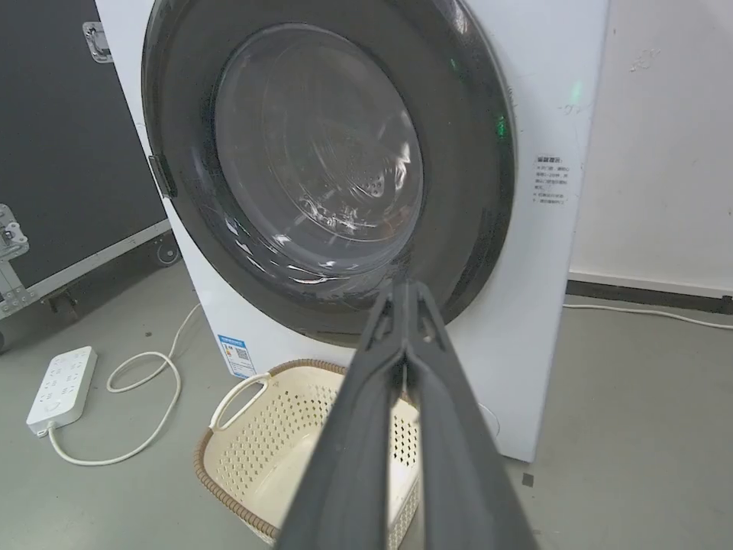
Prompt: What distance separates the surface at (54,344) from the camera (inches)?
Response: approximately 42.7 in

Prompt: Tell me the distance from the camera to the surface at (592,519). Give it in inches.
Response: approximately 20.0 in

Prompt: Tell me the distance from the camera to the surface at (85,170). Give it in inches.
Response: approximately 42.7 in

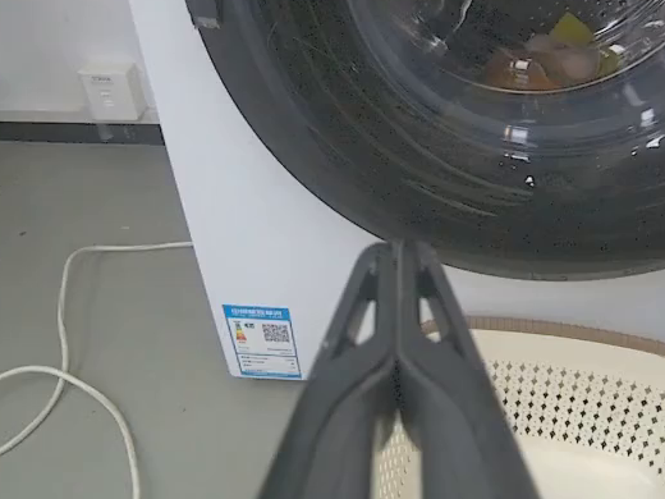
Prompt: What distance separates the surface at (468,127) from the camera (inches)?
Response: approximately 18.9 in

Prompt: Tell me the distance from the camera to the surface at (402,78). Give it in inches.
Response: approximately 18.8 in

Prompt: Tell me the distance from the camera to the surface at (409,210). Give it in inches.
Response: approximately 19.1 in

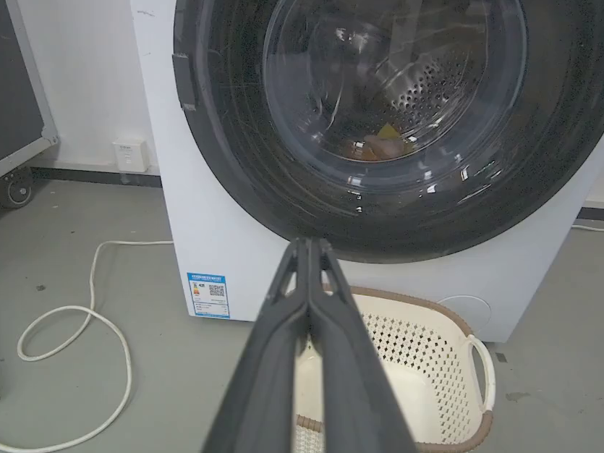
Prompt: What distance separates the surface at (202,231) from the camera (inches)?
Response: approximately 22.7 in

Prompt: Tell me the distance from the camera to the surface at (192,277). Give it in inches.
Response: approximately 25.0 in

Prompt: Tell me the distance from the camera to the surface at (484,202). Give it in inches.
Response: approximately 17.8 in

